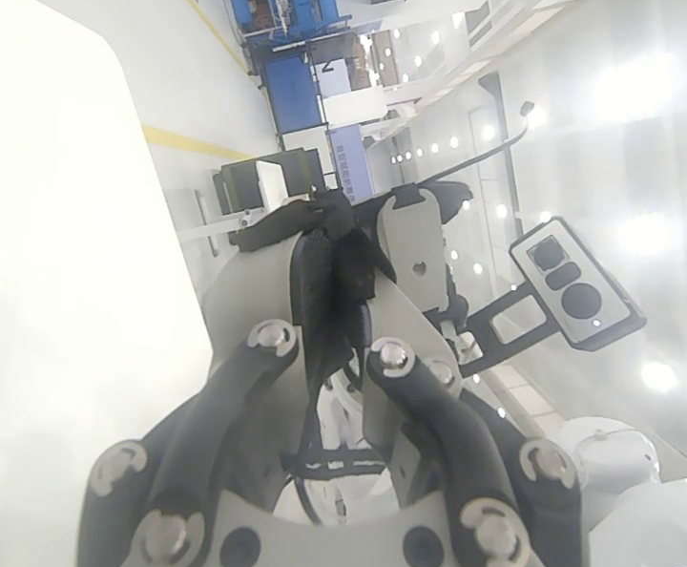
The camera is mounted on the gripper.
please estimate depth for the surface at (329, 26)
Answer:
18.1 ft.
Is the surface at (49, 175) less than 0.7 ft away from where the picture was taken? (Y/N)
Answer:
N.
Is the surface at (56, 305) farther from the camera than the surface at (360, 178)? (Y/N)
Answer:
N.
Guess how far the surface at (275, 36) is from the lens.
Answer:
18.3 ft.
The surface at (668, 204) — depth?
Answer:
14.1 ft.
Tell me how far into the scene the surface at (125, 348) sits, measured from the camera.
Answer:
1.7 ft.
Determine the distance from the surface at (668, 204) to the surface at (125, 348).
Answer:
17.3 ft.
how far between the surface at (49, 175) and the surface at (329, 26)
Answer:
20.0 ft.
